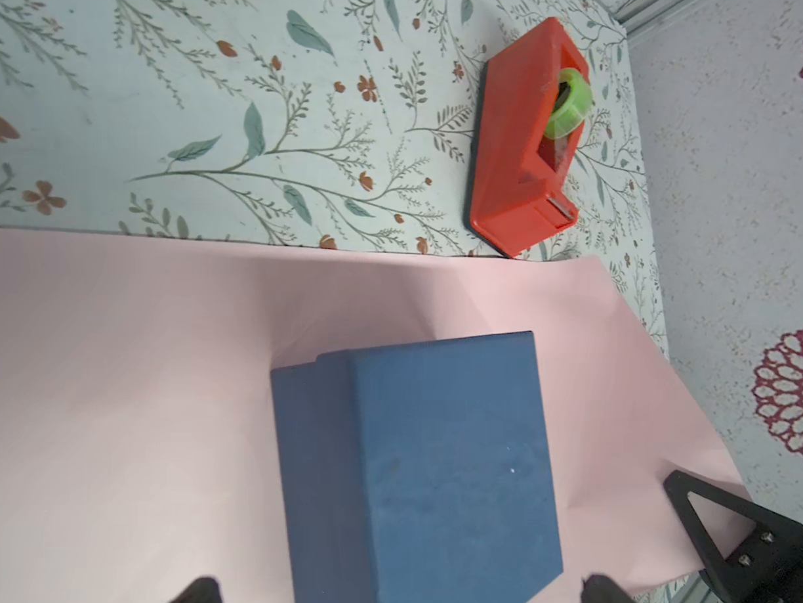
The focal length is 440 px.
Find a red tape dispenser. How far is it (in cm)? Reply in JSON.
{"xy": [537, 91], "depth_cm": 32.3}
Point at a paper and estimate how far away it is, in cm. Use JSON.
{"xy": [47, 446], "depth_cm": 16.6}
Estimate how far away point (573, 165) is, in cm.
47.7
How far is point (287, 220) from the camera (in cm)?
24.2
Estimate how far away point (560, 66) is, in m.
0.348
